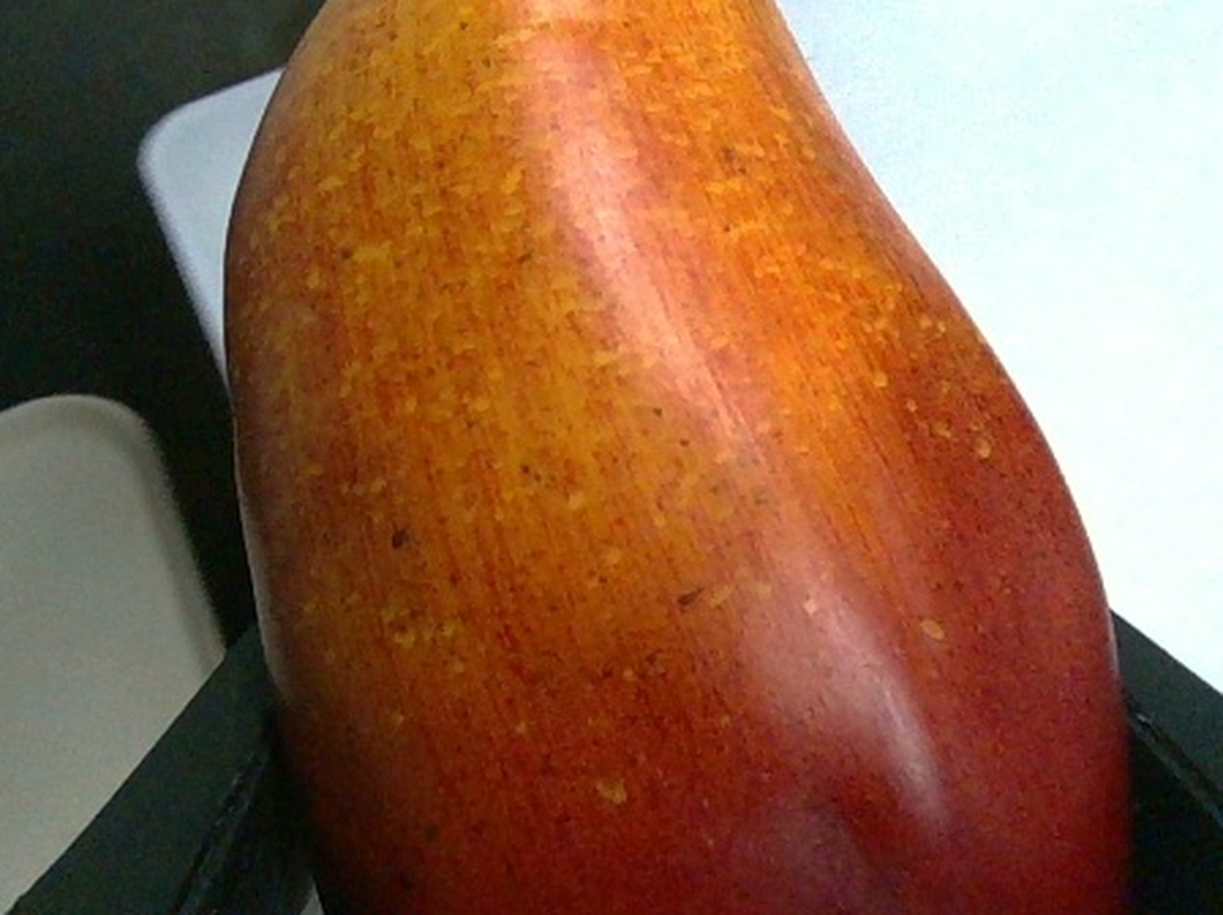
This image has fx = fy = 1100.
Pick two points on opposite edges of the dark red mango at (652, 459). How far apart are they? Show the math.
True size ~ 5.4 cm
Opposite edges: (249, 526), (1020, 399)
Size in the image = sqrt((1020 - 249)**2 + (526 - 399)**2) = 781 px
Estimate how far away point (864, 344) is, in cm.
7.1
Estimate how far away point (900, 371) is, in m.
0.07
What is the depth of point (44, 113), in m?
0.42
